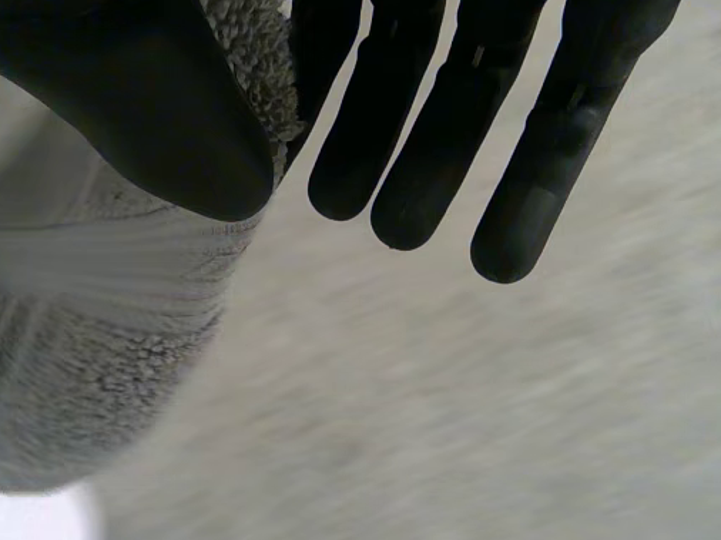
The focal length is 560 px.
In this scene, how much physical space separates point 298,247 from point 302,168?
8.0cm

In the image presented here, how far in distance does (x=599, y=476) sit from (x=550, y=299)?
0.230 meters

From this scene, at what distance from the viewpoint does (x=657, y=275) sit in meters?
0.648

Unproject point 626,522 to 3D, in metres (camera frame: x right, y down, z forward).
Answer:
(0.323, 0.308, 0.698)

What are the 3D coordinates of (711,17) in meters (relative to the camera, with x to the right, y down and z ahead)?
(0.373, -0.269, 0.609)

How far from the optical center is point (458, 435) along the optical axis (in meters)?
0.641

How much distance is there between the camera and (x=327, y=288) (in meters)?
0.589

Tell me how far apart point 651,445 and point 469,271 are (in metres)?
0.320

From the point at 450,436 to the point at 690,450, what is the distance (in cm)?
30.4

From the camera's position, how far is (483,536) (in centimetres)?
66.8

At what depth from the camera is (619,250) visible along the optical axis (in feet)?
2.085

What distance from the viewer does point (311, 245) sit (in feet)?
1.900

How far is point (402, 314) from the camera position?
607 mm

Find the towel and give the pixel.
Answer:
[54,341]

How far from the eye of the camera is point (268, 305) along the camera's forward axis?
58.2 centimetres
